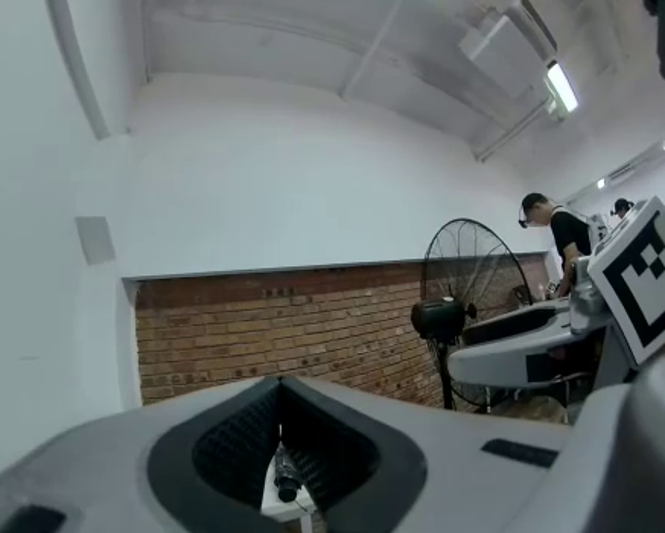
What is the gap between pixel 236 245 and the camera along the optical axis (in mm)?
1102

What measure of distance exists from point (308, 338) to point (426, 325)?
2.177ft

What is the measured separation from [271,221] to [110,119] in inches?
42.21

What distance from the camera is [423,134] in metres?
2.45

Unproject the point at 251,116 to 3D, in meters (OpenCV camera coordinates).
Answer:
(-0.537, -1.097, 1.405)

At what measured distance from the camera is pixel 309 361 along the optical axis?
1257 mm

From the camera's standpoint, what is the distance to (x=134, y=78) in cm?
90.0

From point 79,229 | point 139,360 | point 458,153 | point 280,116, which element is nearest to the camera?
point 79,229

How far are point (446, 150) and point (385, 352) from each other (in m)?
2.47

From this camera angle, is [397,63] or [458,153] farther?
[458,153]

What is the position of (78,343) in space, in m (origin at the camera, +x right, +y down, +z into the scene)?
(-0.998, 0.329, 0.545)

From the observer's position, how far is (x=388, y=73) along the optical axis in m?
1.88

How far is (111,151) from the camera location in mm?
716

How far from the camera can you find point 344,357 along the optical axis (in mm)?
1365

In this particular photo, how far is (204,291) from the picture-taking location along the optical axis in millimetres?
1093

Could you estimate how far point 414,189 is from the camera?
76.93 inches

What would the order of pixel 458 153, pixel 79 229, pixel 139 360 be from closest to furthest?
pixel 79 229, pixel 139 360, pixel 458 153

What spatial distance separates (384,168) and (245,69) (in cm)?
144.2

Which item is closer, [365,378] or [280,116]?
[365,378]

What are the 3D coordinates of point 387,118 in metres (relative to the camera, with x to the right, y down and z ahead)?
(0.632, -1.539, 2.202)

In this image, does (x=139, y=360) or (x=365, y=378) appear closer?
(x=139, y=360)

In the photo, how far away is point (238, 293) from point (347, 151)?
134.8 cm

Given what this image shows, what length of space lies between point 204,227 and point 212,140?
2.072 feet
